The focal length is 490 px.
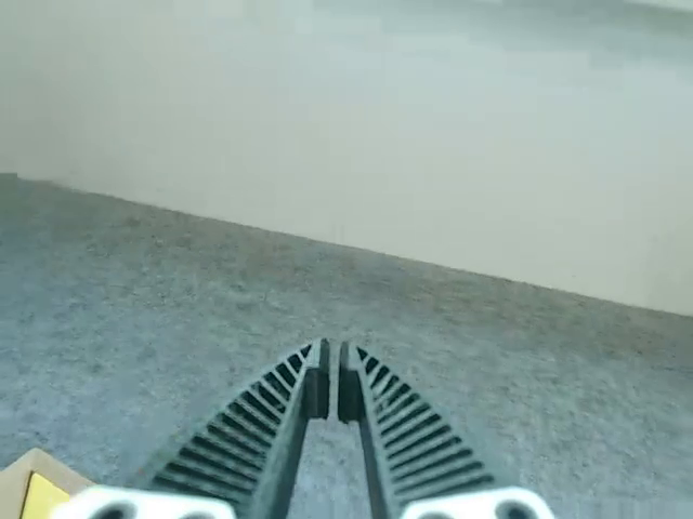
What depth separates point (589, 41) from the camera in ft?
1.191

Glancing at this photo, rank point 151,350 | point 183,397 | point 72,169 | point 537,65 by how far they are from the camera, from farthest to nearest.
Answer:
1. point 72,169
2. point 537,65
3. point 151,350
4. point 183,397

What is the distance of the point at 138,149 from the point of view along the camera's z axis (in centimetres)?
47.0

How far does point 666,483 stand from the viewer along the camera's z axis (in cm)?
27.3

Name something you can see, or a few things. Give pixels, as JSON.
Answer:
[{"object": "carpet", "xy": [330, 380]}]

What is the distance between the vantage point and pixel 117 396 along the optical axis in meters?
0.268

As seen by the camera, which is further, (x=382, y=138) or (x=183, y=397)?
(x=382, y=138)

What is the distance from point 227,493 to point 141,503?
0.043ft

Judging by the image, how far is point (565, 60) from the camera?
371mm

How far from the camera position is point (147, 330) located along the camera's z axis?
0.316 meters

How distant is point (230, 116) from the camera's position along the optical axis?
441 millimetres

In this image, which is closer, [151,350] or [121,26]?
[151,350]

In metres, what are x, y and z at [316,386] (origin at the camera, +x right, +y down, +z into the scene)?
(-0.010, 0.030, 0.117)

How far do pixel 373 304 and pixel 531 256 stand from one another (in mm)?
166

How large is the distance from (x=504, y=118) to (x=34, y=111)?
0.439 metres

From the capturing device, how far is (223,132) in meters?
0.448

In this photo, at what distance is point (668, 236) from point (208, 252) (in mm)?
391

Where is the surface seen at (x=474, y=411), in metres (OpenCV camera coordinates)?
(0.070, 0.093, 0.299)
